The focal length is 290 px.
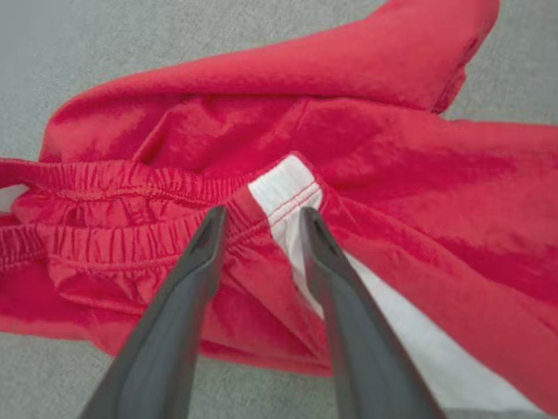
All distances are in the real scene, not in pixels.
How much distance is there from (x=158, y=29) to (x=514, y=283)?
244 millimetres

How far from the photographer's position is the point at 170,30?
0.610 feet

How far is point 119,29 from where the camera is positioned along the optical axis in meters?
0.196

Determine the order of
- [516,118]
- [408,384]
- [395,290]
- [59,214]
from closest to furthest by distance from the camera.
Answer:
[408,384]
[395,290]
[59,214]
[516,118]

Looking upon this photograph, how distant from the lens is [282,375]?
0.124m

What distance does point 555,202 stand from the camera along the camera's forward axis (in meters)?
0.111

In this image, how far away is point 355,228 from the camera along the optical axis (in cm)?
11.6

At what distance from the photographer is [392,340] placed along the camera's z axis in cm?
6.4

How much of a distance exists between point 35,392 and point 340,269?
0.566 ft

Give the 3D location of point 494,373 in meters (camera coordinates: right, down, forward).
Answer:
(0.072, 0.055, 0.099)

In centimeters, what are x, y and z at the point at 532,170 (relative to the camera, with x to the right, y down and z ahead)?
(9.8, -1.5, 11.4)

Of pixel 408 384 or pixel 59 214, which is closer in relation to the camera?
pixel 408 384

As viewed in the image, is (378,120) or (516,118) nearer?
(378,120)

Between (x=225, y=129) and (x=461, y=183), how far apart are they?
10.3 centimetres

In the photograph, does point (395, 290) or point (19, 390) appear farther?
point (19, 390)

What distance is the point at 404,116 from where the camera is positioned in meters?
0.117

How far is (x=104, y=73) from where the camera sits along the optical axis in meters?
0.185

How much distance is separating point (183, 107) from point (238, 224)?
0.222 ft

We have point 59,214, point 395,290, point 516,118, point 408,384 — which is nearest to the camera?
point 408,384

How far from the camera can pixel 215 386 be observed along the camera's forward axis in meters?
0.128

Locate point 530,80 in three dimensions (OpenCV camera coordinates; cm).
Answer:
(13.3, -6.8, 15.3)

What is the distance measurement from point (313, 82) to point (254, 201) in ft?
0.185

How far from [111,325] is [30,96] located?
0.637 feet
